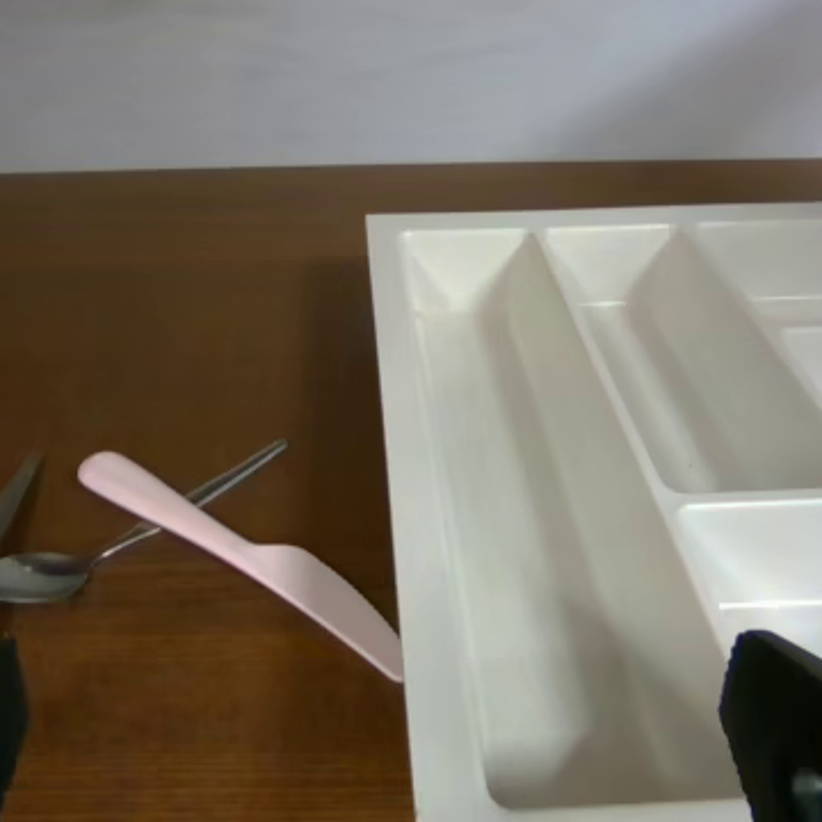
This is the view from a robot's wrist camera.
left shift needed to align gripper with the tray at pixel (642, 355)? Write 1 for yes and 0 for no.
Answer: 0
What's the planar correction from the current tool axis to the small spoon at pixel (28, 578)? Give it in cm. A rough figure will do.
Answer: 13 cm to the left, 11 cm down
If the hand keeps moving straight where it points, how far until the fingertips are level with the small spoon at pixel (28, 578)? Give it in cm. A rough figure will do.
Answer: ~15 cm
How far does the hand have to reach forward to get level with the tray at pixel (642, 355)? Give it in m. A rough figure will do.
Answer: ~0.30 m
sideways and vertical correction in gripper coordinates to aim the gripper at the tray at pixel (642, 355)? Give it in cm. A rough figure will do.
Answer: 14 cm to the right, 8 cm down
